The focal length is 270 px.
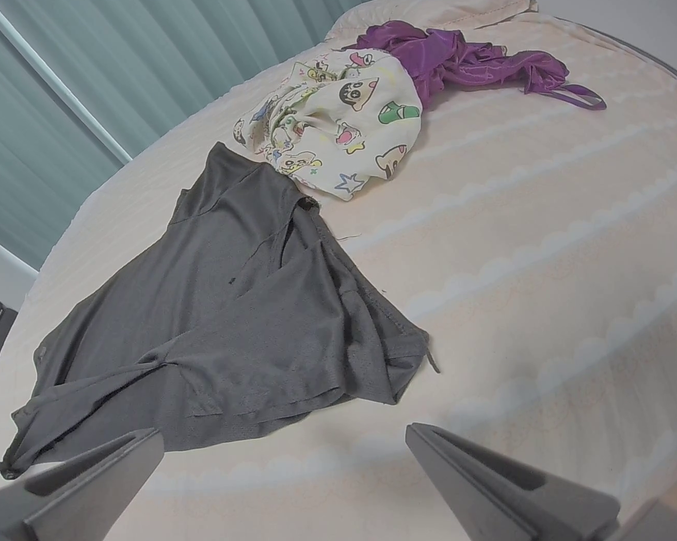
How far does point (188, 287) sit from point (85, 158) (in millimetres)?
1783

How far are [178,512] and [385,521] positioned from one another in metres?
0.146

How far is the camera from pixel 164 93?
3.675ft

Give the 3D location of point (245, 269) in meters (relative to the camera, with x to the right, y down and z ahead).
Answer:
(-0.091, -0.002, 0.252)

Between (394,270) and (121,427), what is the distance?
0.286 metres

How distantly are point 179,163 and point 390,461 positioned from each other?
73.6 centimetres

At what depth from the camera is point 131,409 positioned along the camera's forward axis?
0.182 metres

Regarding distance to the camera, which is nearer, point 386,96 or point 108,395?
point 108,395

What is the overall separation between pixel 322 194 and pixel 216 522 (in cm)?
30.5

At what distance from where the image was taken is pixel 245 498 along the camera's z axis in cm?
12.6

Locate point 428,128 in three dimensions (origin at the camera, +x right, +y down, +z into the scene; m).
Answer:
(0.116, -0.174, 0.315)

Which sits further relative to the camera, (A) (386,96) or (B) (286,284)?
(A) (386,96)

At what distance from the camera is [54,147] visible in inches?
39.23

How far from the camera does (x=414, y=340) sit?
0.163 metres

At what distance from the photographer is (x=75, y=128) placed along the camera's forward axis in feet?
3.274

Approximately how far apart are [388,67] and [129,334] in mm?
442

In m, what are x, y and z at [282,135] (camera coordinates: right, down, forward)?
(-0.068, -0.182, 0.337)

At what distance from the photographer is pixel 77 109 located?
3.075ft

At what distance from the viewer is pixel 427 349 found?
16.0cm

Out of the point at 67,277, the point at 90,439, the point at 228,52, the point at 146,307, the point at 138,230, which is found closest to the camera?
the point at 90,439

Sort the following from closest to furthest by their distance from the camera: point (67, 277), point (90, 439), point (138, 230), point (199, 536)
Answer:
point (199, 536)
point (90, 439)
point (138, 230)
point (67, 277)

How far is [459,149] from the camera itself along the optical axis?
0.894 ft

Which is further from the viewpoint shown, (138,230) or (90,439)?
(138,230)
